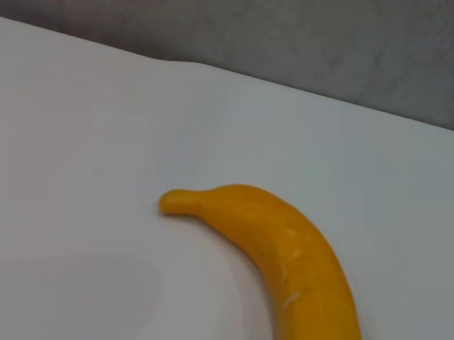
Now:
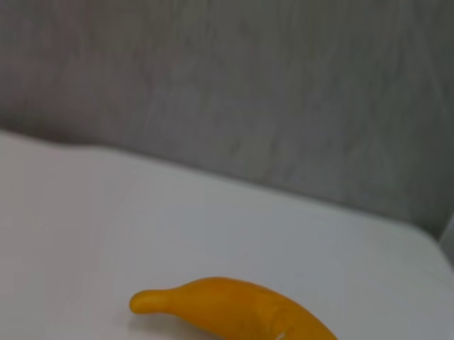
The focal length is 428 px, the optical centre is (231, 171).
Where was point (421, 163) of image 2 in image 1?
out of view
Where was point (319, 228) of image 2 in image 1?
[419, 147]
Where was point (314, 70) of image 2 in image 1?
out of view
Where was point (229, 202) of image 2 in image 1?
[324, 118]
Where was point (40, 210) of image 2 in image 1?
[149, 114]
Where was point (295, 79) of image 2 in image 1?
out of view
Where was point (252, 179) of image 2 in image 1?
[347, 97]
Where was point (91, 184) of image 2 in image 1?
[190, 94]
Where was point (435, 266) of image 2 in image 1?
out of view
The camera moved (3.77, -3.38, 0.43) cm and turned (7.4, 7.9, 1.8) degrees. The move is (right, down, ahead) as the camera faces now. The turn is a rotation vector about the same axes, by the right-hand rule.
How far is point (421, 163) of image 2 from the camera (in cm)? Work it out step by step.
Same point in image 1: out of view, so can't triangulate
Depth by eye ≈ 49.4 cm
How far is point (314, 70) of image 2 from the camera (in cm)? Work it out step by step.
Same point in image 1: out of view, so can't triangulate
Depth by eye ≈ 45.3 cm
